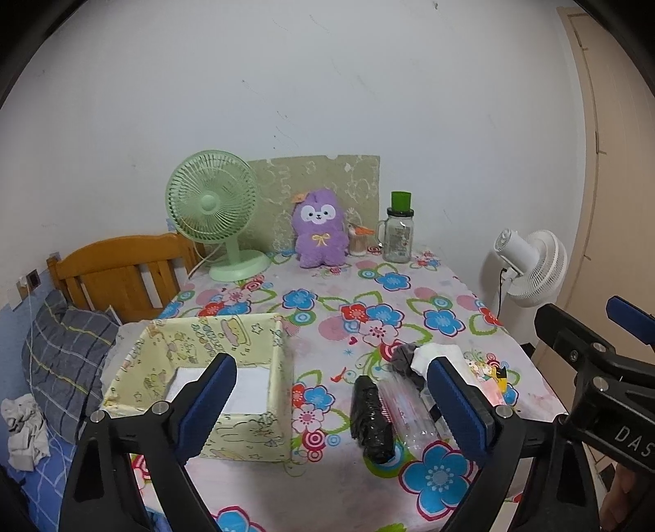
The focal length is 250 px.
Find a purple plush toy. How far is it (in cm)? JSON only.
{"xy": [317, 220], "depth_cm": 63.1}
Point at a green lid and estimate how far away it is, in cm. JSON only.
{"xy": [401, 200], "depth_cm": 58.7}
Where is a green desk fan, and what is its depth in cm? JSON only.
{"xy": [212, 189], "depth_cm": 45.6}
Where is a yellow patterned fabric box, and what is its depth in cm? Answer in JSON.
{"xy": [178, 342], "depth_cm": 30.3}
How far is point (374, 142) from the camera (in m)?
0.633
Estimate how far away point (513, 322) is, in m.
1.025
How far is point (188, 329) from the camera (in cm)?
29.6
